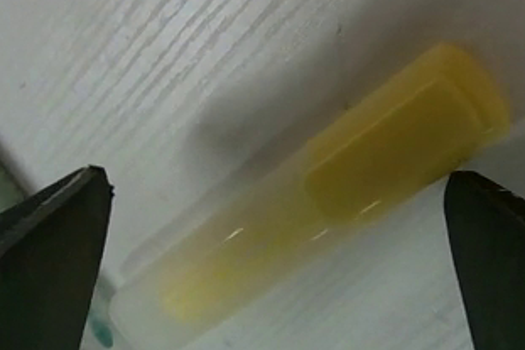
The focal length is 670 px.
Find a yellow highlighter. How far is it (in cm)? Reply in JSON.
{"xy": [427, 120], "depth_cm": 14.0}
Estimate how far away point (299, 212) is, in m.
0.16
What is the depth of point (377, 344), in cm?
16.9
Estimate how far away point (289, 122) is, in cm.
16.0
